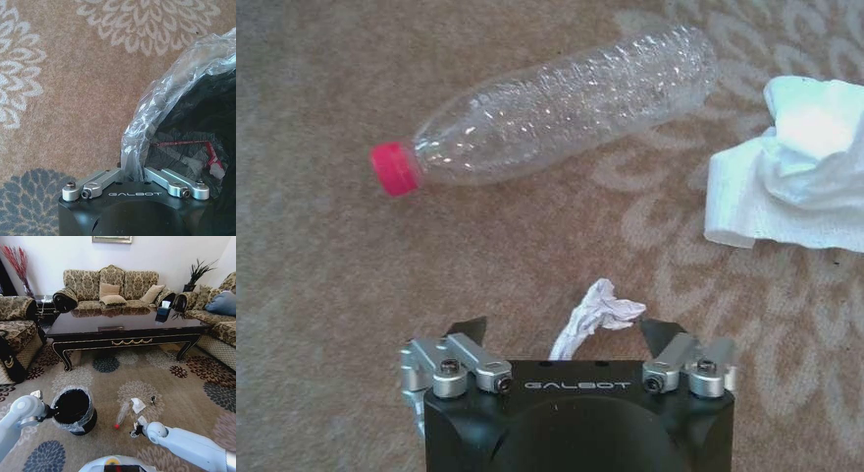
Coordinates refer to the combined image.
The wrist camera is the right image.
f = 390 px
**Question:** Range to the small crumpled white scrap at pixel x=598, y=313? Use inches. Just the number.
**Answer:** 9.3

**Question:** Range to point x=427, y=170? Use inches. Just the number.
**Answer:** 8.9

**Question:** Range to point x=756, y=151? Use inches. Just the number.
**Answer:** 9.9

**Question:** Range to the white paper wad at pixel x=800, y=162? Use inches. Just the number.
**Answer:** 9.4

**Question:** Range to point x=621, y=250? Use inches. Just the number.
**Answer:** 10.3

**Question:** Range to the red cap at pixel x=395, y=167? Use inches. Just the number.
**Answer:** 8.7

